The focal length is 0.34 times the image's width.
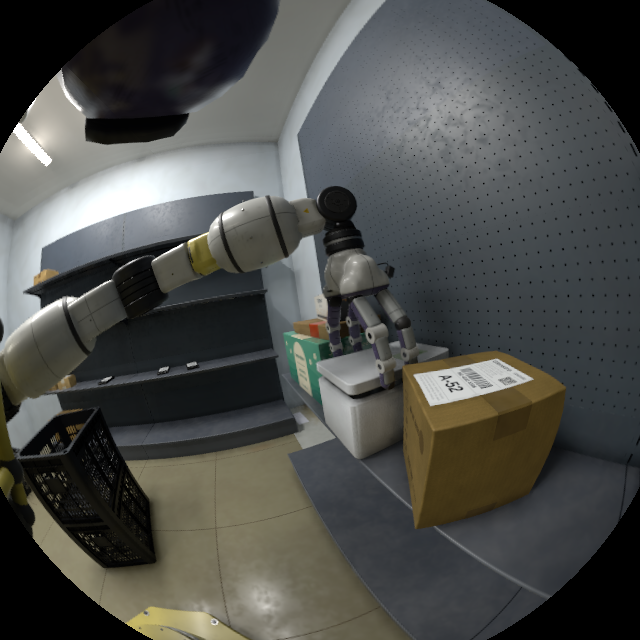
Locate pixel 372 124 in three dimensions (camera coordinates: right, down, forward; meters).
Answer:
(0.168, -0.625, 0.482)

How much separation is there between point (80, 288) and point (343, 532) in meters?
2.462

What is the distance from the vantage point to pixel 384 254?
0.615 meters

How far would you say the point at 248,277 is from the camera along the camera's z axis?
65.24 inches

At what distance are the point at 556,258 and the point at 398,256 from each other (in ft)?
1.360

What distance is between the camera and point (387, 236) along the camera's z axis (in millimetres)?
584

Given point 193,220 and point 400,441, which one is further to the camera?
point 193,220

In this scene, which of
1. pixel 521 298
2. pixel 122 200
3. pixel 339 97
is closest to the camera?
pixel 521 298

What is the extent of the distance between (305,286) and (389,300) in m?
1.314

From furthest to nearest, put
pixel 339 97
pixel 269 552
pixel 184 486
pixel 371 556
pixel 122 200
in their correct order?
pixel 122 200 > pixel 184 486 > pixel 339 97 > pixel 269 552 > pixel 371 556

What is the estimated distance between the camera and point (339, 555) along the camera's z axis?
0.469 metres

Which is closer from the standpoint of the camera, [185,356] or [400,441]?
[400,441]

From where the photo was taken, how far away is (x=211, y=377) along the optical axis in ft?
5.110

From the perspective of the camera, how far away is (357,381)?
358 mm

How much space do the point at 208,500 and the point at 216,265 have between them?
119.6cm

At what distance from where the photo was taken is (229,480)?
0.951m

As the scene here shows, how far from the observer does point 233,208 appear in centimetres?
36.0

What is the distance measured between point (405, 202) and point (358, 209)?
0.748 ft

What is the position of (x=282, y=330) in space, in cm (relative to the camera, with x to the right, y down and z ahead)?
(-32.1, 9.0, 184.3)

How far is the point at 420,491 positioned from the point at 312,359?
19.07 inches

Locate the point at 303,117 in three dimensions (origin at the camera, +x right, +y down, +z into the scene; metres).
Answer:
(-0.121, -1.489, 1.105)

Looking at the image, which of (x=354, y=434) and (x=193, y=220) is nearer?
(x=354, y=434)

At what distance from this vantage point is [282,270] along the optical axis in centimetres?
182.9
